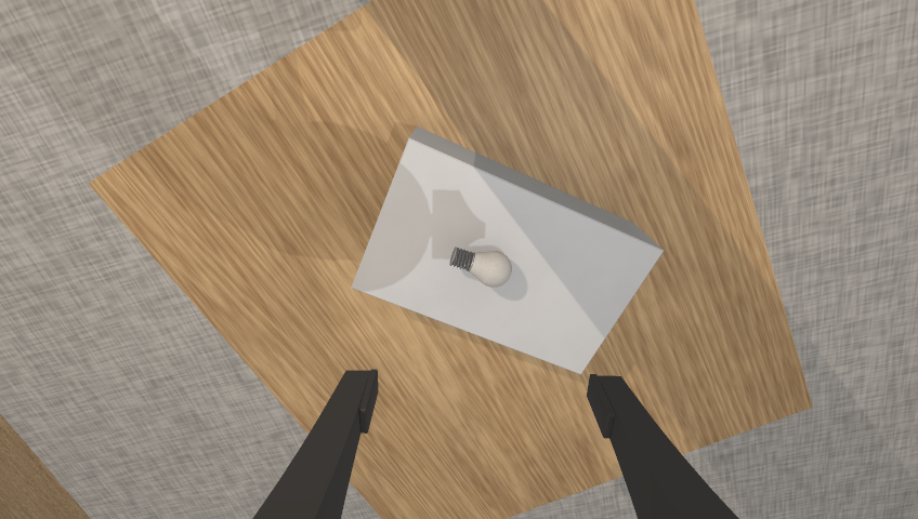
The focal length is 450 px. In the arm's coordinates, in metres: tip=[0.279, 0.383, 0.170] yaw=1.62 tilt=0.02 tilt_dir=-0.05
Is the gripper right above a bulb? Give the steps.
Bulb: at (484, 265)
Where the gripper would land: (472, 230)
Error right in the picture ≈ 0.007 m
Error up in the picture ≈ -0.014 m
Picture right, in the arm's axes = (cos(yaw), sin(yaw)) = (cos(1.62), sin(1.62)) = (-0.049, 0.999)
Picture up, in the arm's axes = (-sin(yaw), cos(yaw)) = (-0.999, -0.049)
Move = error right × picture right + error up × picture up = 0.007 × (-0.049, 0.999) + (-0.014) × (-0.999, -0.049) = (0.014, 0.008) m
New position = tip + move = (0.279, 0.383) + (0.014, 0.008) = (0.293, 0.391) m
Distance to move = √(0.014² + 0.008²) = 0.016 m
Lined up (within 0.02 m)? 0.016 < 0.02, so yes
